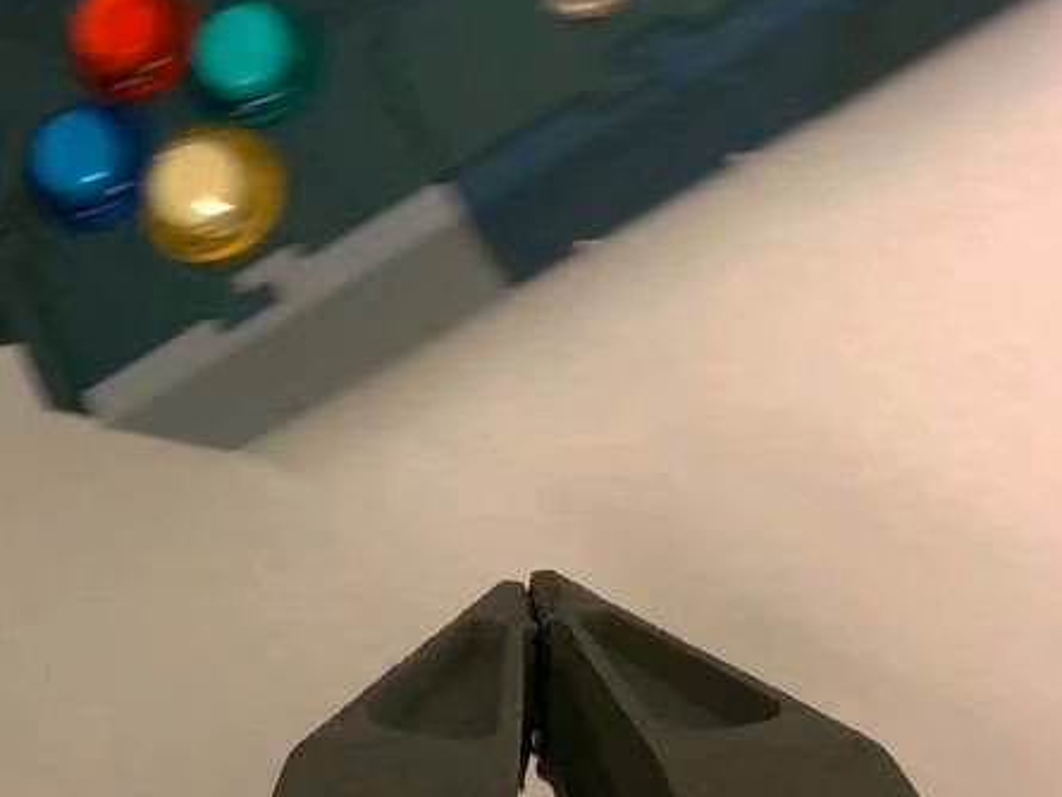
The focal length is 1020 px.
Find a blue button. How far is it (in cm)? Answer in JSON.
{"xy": [87, 137], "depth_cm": 23.6}
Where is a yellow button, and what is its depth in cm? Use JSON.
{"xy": [213, 177], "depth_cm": 23.0}
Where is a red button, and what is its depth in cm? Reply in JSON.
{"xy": [130, 22], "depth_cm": 23.6}
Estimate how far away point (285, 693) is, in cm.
30.9
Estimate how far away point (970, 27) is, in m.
0.275
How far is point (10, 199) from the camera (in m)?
0.248
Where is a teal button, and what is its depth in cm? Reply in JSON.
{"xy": [249, 41], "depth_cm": 23.0}
